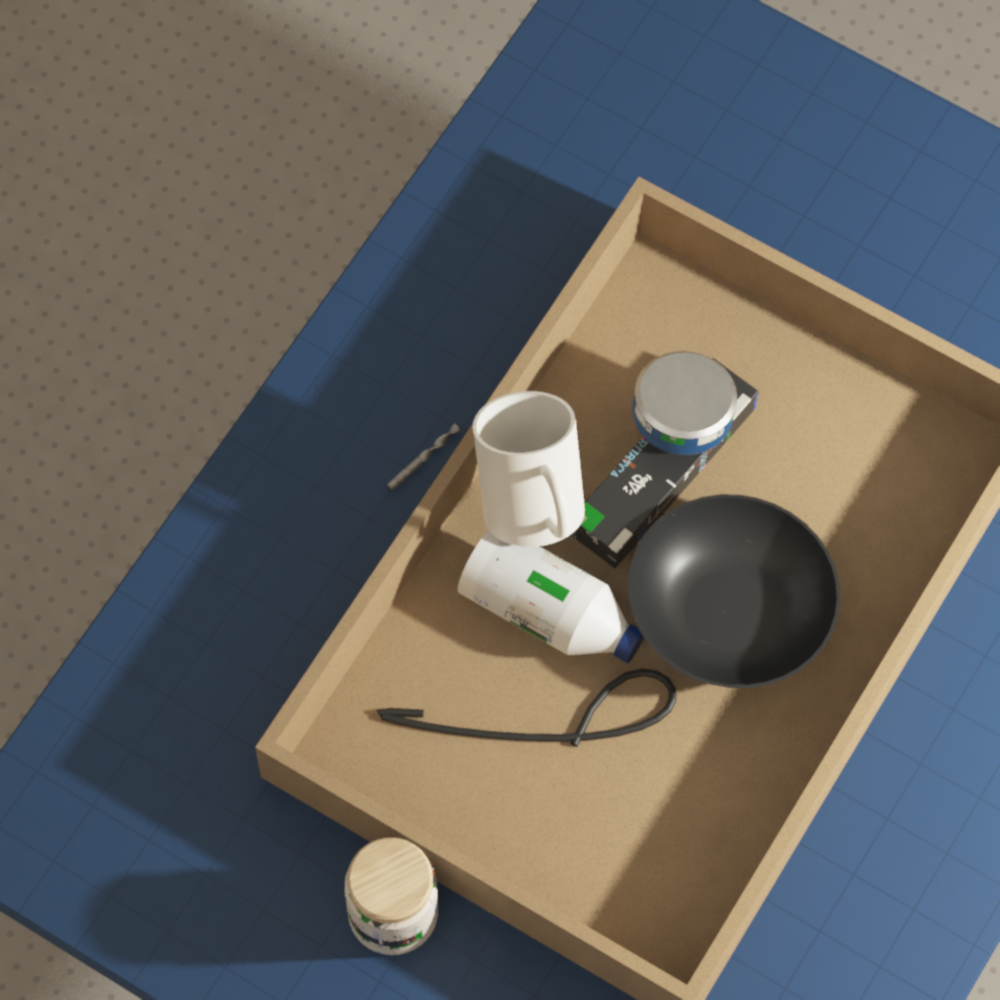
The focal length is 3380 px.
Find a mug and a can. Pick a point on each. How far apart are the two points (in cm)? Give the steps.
Mug: pixel (529, 468), depth ≈ 269.0 cm
Can: pixel (684, 403), depth ≈ 279.0 cm
Offset across the image ≈ 14.0 cm
Depth offset = 279.0 - 269.0 = 10.0 cm
Straight-line distance = √(offset across the image² + depth offset²) = √(14.0² + 10.0²) = 17.2 cm
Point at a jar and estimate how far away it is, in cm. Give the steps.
Location: (391, 896)
Edge pixels: (346, 898), (436, 894)
Size in pixels = √((436 - 346)² + (898 - 894)²) = 90 px
Actual size ≈ 7.0 cm
Depth = focal length · actual size / size in pixels = 3380 · 7.0 / 90 = 262.9 cm
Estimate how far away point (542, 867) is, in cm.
271.5
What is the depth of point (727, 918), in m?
2.625
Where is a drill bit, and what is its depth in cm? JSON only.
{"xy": [420, 459], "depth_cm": 285.0}
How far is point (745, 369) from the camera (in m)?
2.889
